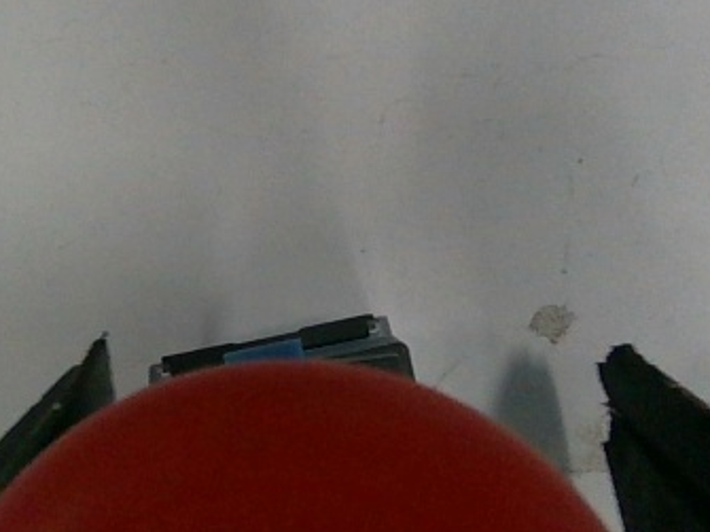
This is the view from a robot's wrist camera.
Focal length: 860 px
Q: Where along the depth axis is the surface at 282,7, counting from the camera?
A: about 4.5 inches
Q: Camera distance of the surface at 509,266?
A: about 4.5 inches
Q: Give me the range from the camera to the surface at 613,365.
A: about 4.0 inches
